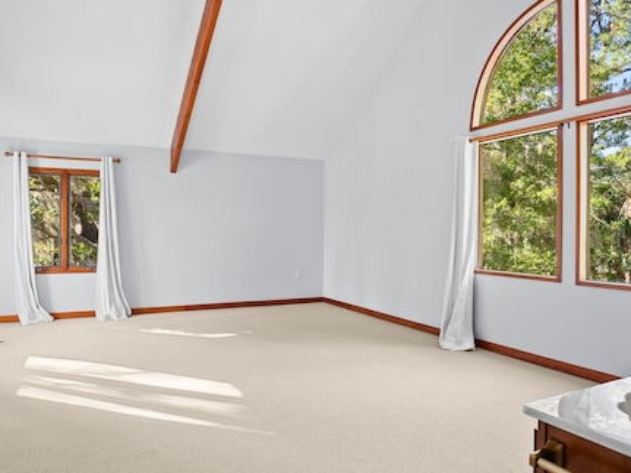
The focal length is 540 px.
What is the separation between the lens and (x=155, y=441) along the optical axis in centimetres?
300

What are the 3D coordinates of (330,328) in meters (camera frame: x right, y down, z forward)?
(0.17, 1.06, 6.26)

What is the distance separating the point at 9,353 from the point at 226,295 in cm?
313

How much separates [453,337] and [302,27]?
3.72 metres

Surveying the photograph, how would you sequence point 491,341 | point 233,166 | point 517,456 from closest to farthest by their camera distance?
point 517,456 < point 491,341 < point 233,166

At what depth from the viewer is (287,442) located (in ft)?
9.87

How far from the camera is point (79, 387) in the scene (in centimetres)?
397

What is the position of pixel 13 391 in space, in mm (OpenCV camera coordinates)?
(-2150, 1103, 3851)

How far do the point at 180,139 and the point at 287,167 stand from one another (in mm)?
1845

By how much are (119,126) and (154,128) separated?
42 cm

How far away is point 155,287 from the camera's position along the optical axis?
7171 mm

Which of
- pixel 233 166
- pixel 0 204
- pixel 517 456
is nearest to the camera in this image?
pixel 517 456

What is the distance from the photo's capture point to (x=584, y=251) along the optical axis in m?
4.40

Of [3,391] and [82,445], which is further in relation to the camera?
[3,391]

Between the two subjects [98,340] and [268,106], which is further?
[268,106]

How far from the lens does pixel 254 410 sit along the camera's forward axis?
351 centimetres

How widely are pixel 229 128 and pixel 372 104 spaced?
1.92 m

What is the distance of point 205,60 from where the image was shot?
5839 millimetres

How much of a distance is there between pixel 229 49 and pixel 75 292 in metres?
3.54

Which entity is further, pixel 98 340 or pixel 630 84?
pixel 98 340

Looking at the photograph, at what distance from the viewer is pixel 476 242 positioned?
17.8 ft

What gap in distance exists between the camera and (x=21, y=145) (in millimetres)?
6425

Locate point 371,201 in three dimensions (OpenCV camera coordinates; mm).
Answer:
(725, -465, 7064)
